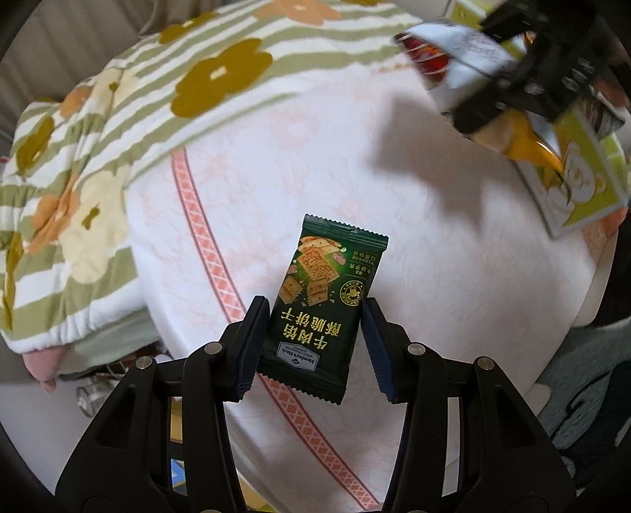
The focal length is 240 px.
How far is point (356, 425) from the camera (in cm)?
14.9
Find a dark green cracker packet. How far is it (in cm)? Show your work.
Location: (322, 304)
Opposite edges: (277, 296), (360, 319)
Size in pixels = √((360 − 277)² + (319 − 296)²) = 86 px
True size ≈ 4.1 cm
Depth = focal length × true size ÷ size in pixels = 240 × 4.1 ÷ 86 = 11.4 cm
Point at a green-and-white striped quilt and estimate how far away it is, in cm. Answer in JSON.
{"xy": [130, 118], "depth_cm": 44.5}
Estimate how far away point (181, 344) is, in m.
0.155
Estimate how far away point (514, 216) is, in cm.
19.9
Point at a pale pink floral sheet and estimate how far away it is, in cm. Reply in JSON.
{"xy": [414, 220], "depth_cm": 19.3}
